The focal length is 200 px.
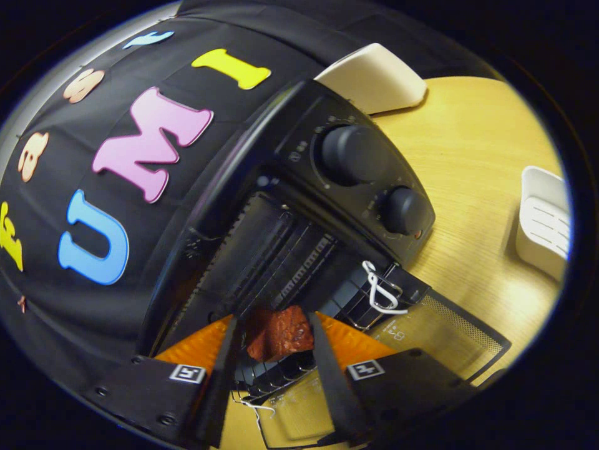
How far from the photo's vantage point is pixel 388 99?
0.982ft

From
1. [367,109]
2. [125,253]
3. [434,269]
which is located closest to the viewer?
[434,269]

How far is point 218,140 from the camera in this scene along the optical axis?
516 millimetres

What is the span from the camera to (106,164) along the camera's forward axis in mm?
384

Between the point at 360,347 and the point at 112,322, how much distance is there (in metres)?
0.84

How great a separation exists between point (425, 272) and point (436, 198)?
103mm

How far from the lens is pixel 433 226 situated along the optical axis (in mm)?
191

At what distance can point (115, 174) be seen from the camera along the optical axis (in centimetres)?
40.9

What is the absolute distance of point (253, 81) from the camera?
0.51 meters

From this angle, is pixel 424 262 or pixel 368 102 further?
pixel 368 102

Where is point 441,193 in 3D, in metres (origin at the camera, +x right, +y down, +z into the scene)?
(0.174, -0.045, 0.201)

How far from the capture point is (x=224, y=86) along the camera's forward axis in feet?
1.56

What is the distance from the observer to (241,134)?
53.7 cm

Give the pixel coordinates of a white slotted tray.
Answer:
[543,222]

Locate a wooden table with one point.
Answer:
(465,156)

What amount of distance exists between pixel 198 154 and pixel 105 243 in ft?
1.47

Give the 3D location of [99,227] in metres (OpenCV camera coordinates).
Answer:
(-0.615, -0.002, 0.407)

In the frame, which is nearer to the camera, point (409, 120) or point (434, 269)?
point (434, 269)

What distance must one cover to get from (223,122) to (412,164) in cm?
52.2
